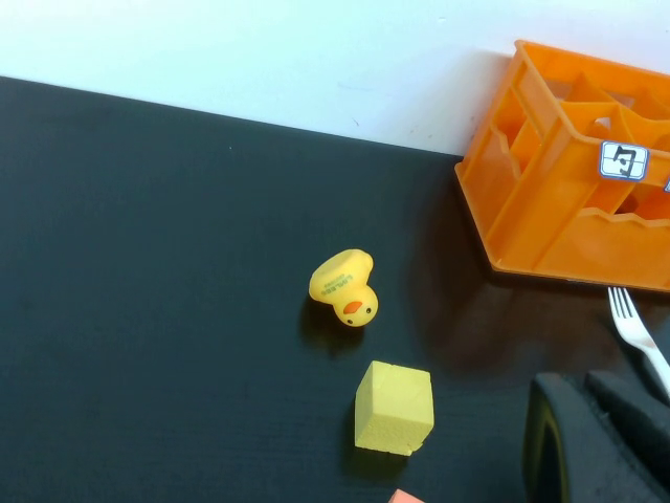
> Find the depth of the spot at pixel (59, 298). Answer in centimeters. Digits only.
39.9
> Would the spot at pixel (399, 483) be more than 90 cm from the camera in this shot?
no
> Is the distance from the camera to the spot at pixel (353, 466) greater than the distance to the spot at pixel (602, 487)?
yes
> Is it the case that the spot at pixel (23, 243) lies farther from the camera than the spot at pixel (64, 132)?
no
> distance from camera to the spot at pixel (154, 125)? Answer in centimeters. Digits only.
56.0
